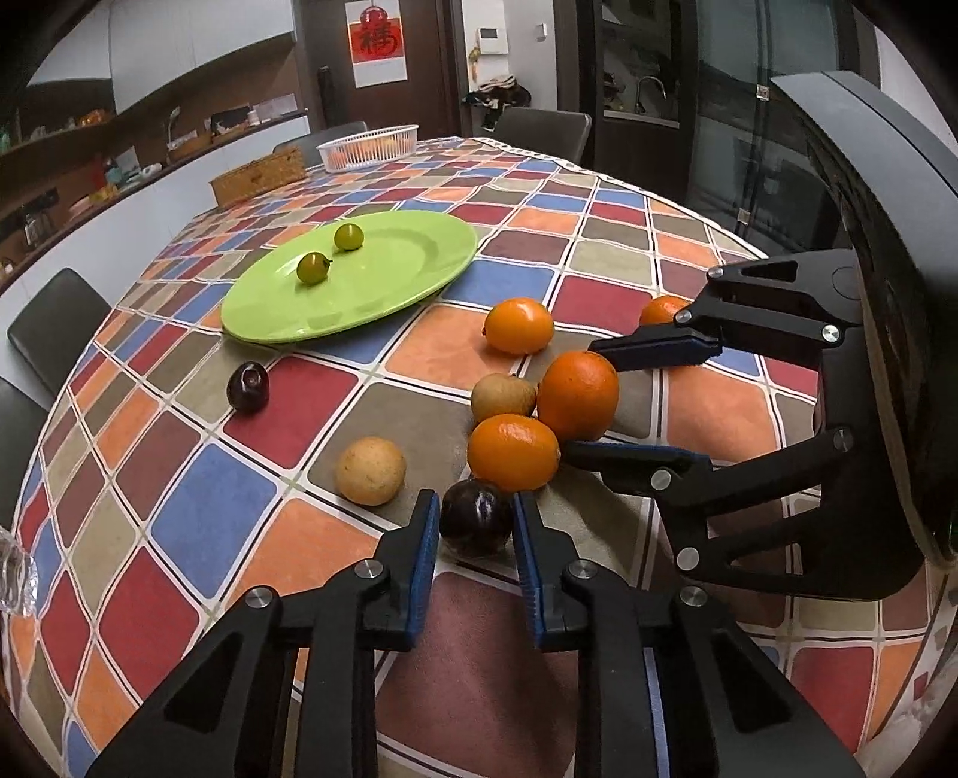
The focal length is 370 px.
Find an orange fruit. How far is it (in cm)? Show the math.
Pixel: (514, 452)
Opposite edges: (467, 453), (558, 453)
Span in pixels = 558 - 467 = 91 px
True span ≈ 3.4 cm
Distance from the camera = focal length × true span / span in pixels = 370 × 3.4 / 91 = 13.8 cm
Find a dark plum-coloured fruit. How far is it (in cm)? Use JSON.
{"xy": [477, 508], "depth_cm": 11.4}
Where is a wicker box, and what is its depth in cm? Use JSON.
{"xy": [281, 169], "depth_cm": 69.5}
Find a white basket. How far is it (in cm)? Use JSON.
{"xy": [374, 147], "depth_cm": 64.6}
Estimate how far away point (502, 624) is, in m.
0.11
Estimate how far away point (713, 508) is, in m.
0.09
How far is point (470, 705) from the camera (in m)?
0.09
